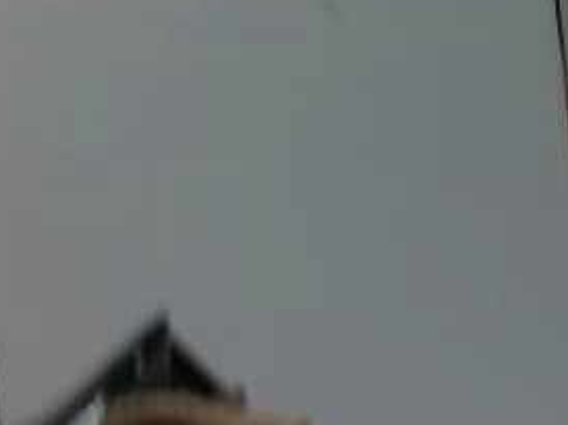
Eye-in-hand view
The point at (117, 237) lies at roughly 81.1 cm from the camera.
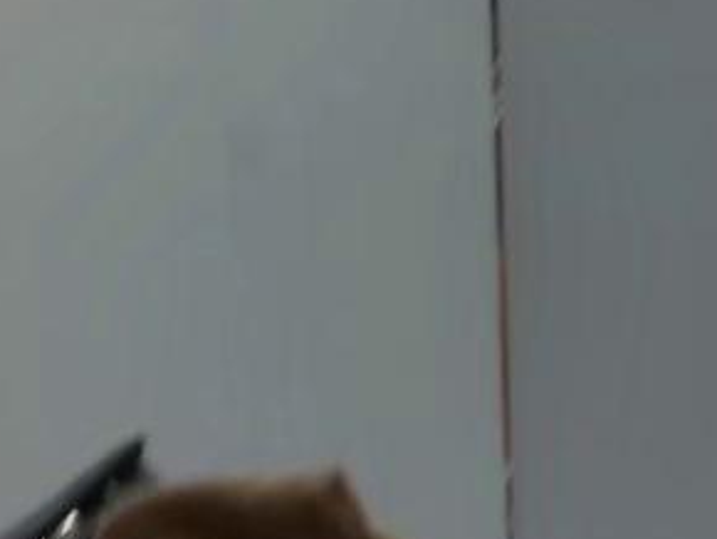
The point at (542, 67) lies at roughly 88.8 cm from the camera.
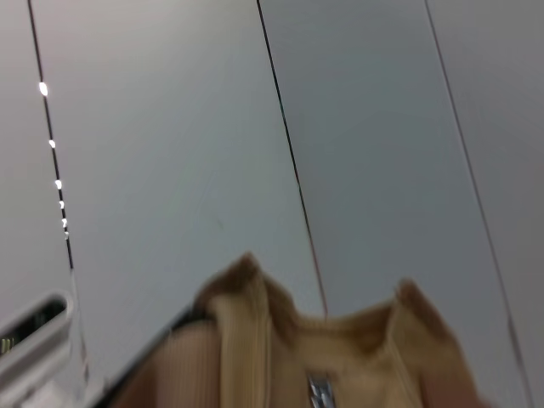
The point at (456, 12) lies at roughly 58.3 cm from the camera.
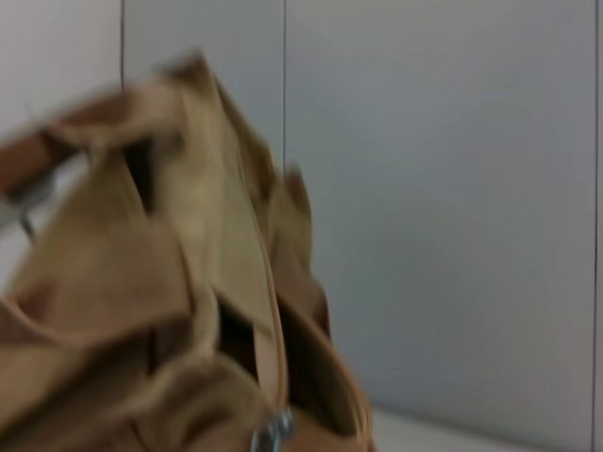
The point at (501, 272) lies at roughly 61.5 cm from the camera.
